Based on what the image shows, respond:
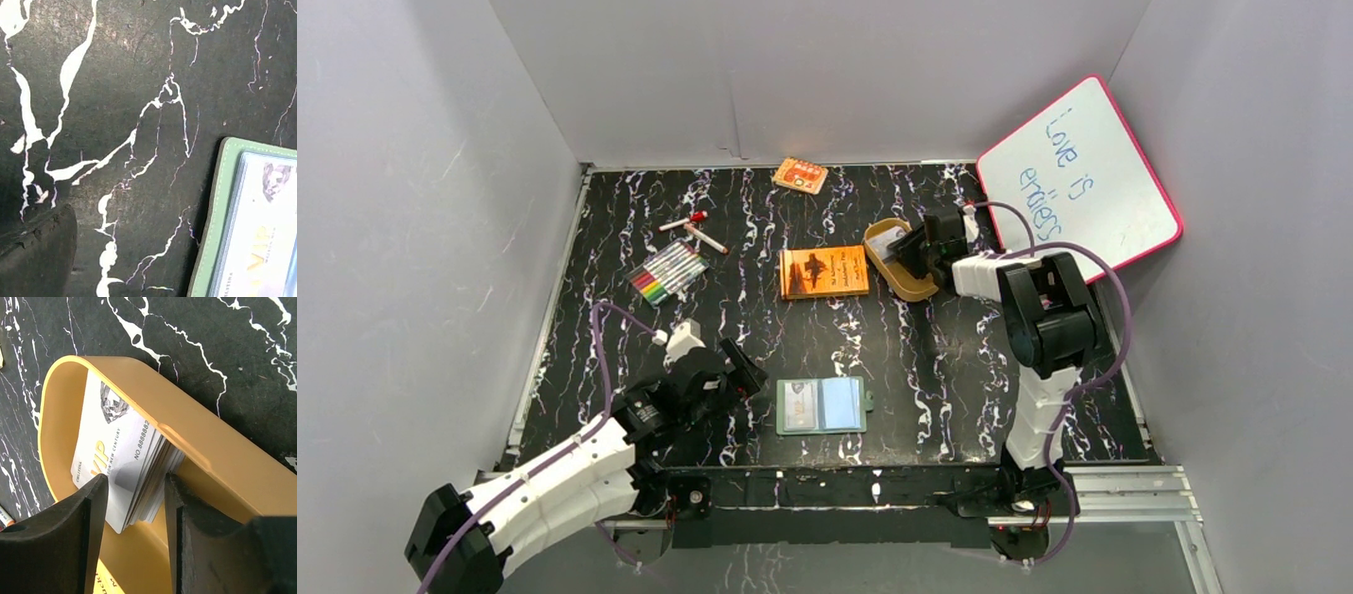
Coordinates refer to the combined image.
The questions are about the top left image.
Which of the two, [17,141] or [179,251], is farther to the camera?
[179,251]

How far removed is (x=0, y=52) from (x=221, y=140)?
111 mm

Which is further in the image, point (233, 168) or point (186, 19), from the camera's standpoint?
point (233, 168)

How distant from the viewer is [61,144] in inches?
6.75

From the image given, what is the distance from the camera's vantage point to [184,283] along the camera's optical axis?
0.218 meters

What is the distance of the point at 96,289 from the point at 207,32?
0.132 meters

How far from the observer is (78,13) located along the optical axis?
0.165 m

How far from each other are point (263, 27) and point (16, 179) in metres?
0.140

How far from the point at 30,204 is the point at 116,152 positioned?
4.2cm

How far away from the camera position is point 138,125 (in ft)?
0.610

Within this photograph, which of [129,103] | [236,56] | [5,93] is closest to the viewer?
[5,93]

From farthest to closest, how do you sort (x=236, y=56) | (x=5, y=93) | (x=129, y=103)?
(x=236, y=56) > (x=129, y=103) > (x=5, y=93)

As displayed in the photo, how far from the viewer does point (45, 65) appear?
0.163m

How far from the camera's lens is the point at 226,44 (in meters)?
0.200

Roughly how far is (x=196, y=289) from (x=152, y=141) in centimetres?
8.4

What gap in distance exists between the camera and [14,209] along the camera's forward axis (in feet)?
0.550

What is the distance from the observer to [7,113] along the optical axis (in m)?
0.160

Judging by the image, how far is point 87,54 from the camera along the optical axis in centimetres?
17.0

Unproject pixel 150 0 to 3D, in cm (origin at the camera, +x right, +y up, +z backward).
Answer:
(0.1, 6.3, -17.7)

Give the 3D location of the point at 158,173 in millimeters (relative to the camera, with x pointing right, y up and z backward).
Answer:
(5, -12, -196)

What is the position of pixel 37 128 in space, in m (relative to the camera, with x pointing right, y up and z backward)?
(-0.043, 0.008, -0.166)

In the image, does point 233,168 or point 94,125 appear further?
point 233,168

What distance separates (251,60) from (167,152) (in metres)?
0.066
